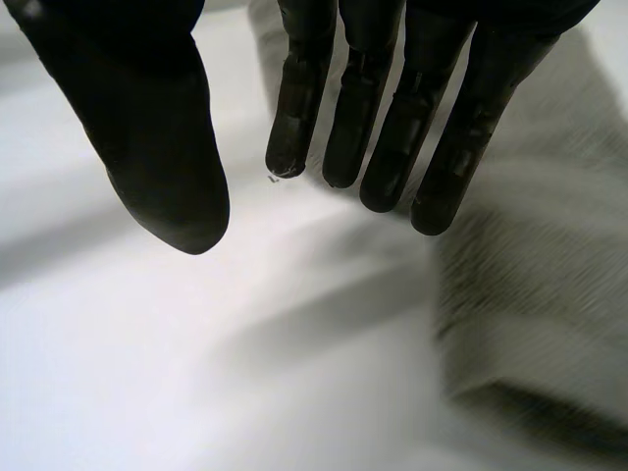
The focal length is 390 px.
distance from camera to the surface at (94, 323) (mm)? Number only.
325
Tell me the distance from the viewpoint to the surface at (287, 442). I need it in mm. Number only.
276
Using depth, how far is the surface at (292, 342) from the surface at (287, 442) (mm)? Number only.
70
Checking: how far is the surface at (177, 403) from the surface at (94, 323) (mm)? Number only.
103
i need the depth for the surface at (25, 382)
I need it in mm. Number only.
308
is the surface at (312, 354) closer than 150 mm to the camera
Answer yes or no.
No.
